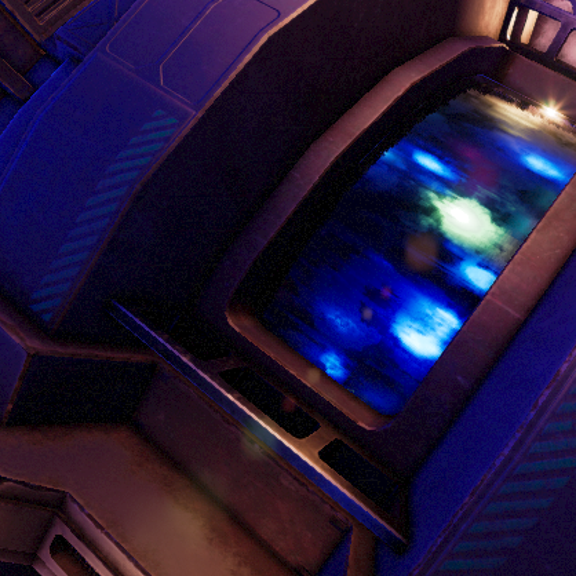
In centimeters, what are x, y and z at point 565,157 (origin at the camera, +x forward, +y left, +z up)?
(256, -168, 78)

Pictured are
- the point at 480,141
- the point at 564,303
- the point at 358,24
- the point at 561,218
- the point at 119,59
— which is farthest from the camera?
the point at 480,141

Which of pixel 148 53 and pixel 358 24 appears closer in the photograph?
pixel 148 53

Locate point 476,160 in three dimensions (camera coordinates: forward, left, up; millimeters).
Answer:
(2521, -1096, 723)

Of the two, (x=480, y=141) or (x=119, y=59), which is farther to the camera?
(x=480, y=141)

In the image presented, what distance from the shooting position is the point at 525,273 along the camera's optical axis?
191 centimetres

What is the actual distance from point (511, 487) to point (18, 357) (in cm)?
187

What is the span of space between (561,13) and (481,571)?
4076mm

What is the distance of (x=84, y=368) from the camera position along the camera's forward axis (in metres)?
2.01

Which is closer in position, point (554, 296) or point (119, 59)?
point (554, 296)

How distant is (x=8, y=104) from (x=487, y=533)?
10.3ft

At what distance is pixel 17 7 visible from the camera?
104 inches

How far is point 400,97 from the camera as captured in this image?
8.37ft

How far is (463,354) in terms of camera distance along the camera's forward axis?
186 centimetres

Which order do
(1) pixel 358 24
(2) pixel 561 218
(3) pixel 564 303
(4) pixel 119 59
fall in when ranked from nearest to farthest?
(3) pixel 564 303 < (2) pixel 561 218 < (4) pixel 119 59 < (1) pixel 358 24

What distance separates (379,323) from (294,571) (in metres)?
1.26

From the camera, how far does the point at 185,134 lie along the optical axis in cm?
196

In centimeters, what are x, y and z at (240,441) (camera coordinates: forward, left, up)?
(203, 21, -72)

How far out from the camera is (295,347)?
7.91 feet

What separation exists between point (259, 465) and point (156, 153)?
1.41m

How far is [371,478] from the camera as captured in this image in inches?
71.4

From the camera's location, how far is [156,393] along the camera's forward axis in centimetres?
226

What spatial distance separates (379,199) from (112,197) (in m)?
1.32
